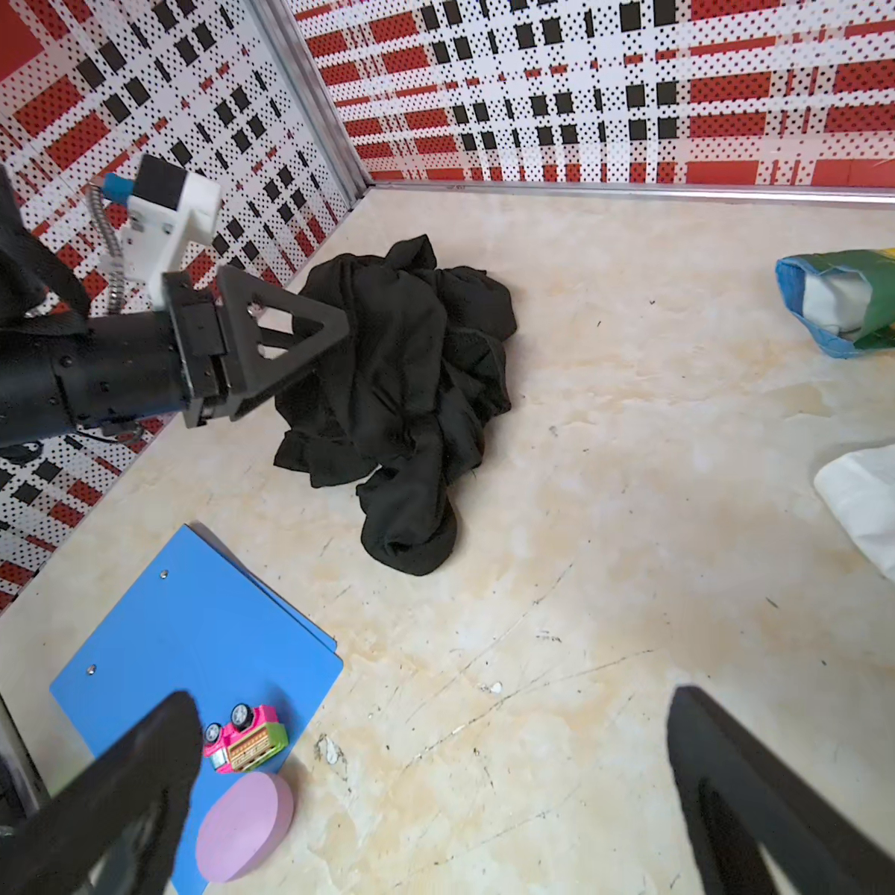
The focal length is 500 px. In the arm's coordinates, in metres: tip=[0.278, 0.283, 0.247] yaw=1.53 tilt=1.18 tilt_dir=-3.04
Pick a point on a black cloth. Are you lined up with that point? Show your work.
Black cloth: pixel (398, 399)
Spot straight below the gripper: (585, 823)
Error right in the image: about -0.085 m
Error up in the image: about 0.251 m
Image right, in the arm's axes = (cos(yaw), sin(yaw)) = (cos(1.53), sin(1.53)) = (0.041, 0.999)
Image up, in the arm's axes = (-sin(yaw), cos(yaw)) = (-0.999, 0.041)
Move = error right * image right + error up * image up = -0.085 * (0.041, 0.999) + 0.251 * (-0.999, 0.041) = (-0.254, -0.075) m
Goal = tip + move = (0.278, 0.283) + (-0.254, -0.075) = (0.024, 0.208) m
Distance to move = sqrt((-0.254)^2 + (-0.075)^2) = 0.265 m
Lined up (within 0.02 m)? 0.265 >= 0.02, so no
